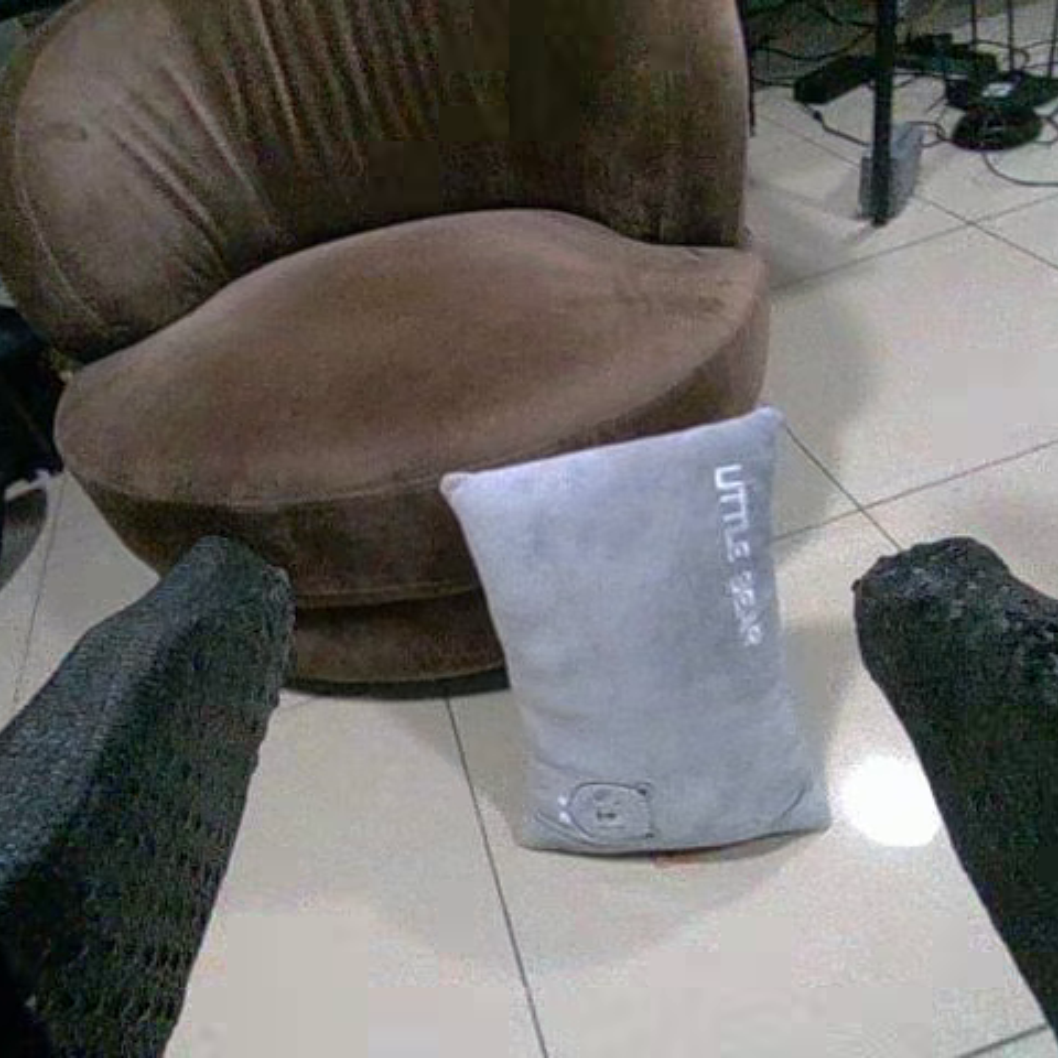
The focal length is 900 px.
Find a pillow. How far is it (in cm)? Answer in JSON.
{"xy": [624, 563], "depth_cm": 71.9}
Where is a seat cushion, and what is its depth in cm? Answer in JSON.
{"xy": [292, 419], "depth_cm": 81.8}
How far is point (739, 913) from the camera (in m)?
0.79
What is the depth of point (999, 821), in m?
0.08
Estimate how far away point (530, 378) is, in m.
0.80
